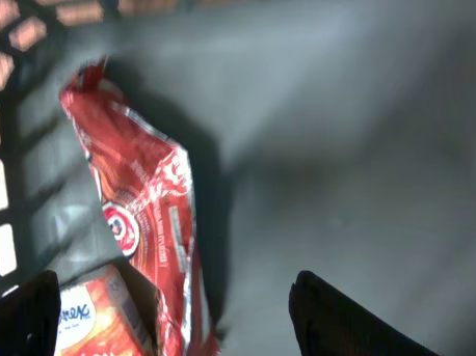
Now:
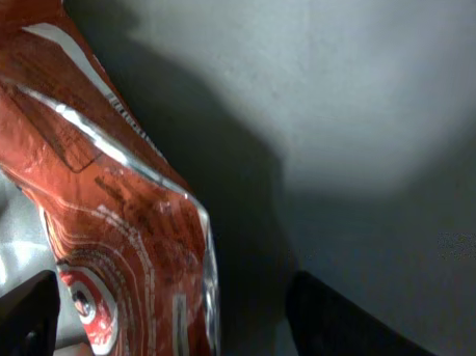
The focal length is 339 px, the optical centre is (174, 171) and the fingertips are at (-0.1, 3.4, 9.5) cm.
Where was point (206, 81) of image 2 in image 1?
[176, 106]
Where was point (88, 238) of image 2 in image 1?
[126, 182]
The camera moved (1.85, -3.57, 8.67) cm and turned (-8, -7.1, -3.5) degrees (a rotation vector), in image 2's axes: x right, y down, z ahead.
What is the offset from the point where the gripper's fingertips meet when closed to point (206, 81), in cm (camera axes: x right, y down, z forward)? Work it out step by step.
Same point in image 1: (176, 106)
Lens distortion: small
Without the rotation = (176, 106) rotated by (8, 7.1, 3.5) degrees = (225, 56)
Shift in y = 56 - 81 = -25 px
Pixels from centre = 56 - 171 = -115 px
Depth = (focal length * move down - pixels from centre * move ahead) / shift = (339 * (-3.57) - (-115) * 8.67) / (-25) = (-1210.23 - (-997.05)) / (-25) = -213.18 / (-25) = 8.5 cm
Right of the camera = (x - centre x) * depth / focal length = (206 - 174) * 8.5 / 339 = 0.8 cm
Down from the camera = (y - centre y) * depth / focal length = (81 - 171) * 8.5 / 339 = -2.3 cm
Offset = (right, down, depth) - fingertips = (0.8, -2.3, 8.5) - (-0.1, 3.4, 9.5) = (0.9, -5.7, -1.0) cm
Would closing now pinch that exact spot? no
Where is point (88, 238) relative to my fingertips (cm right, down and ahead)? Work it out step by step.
Same point in image 1: (126, 182)
Lens distortion: small
Without the rotation = (126, 182) rotated by (8, 7.1, 3.5) degrees = (169, 133)
Shift in y = 133 - 238 = -105 px
Pixels from centre = 133 - 171 = -38 px
Depth = (focal length * move down - pixels from centre * move ahead) / shift = (339 * (-3.57) - (-38) * 8.67) / (-105) = (-1210.23 - (-329.46)) / (-105) = -880.77 / (-105) = 8.4 cm
Right of the camera = (x - centre x) * depth / focal length = (88 - 174) * 8.4 / 339 = -2.1 cm
Down from the camera = (y - centre y) * depth / focal length = (238 - 171) * 8.4 / 339 = 1.7 cm
Offset = (right, down, depth) - fingertips = (-2.1, 1.7, 8.4) - (-0.1, 3.4, 9.5) = (-2.0, -1.7, -1.1) cm
Would closing now pinch that exact spot? no
